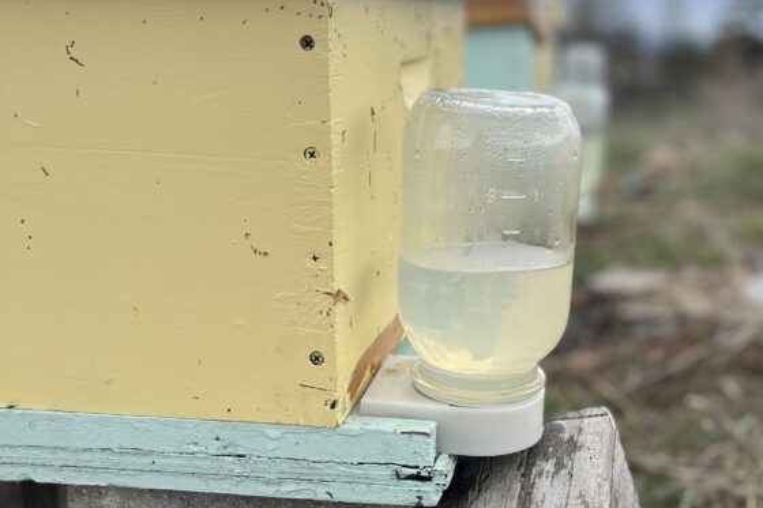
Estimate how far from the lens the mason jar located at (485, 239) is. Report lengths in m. Approximately 0.837 m
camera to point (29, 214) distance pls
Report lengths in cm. Approximately 78.0 cm
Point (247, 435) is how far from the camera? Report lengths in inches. Approximately 30.8 in
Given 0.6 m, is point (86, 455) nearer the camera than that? No
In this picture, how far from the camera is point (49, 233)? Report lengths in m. Approximately 0.781 m
